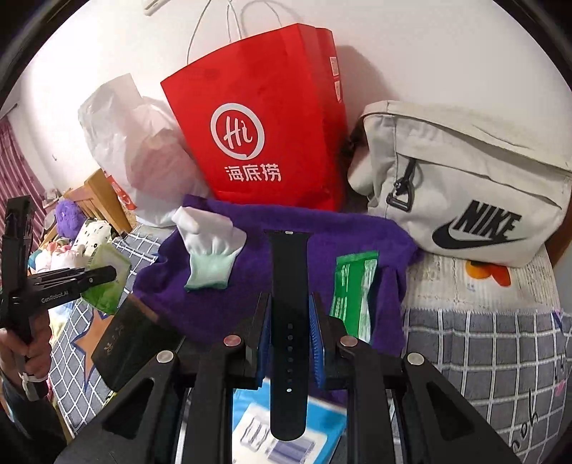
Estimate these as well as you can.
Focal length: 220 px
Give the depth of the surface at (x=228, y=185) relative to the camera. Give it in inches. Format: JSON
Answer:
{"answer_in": 13.5}
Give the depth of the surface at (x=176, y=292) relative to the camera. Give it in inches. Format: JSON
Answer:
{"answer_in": 11.5}
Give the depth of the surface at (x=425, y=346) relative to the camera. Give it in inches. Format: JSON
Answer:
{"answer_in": 6.9}
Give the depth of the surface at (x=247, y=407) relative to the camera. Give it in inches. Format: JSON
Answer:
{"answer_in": 5.1}
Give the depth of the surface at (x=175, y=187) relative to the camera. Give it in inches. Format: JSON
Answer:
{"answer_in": 13.9}
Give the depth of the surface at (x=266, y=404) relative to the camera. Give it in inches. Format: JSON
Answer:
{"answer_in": 5.1}
